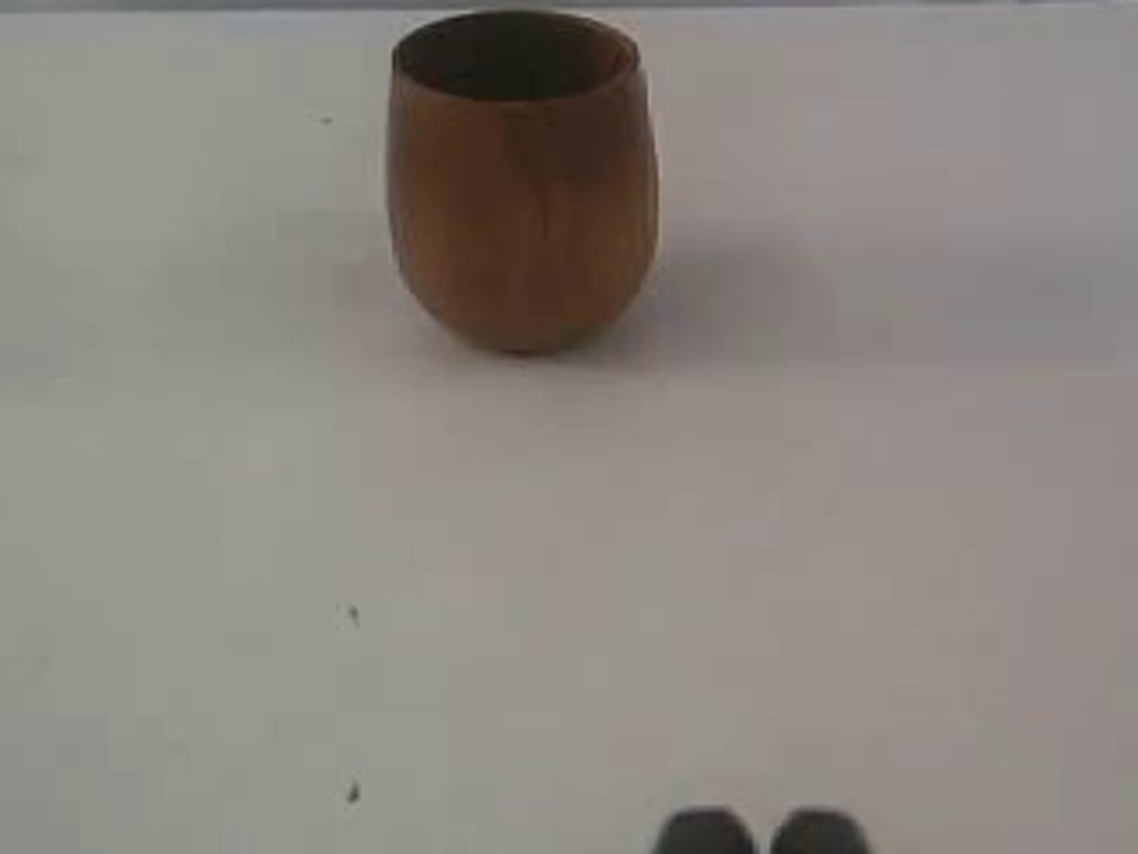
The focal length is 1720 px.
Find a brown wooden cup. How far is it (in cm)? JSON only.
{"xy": [519, 173], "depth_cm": 44.5}
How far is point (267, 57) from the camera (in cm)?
66.4
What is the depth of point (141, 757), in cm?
35.5
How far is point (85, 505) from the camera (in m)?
0.425
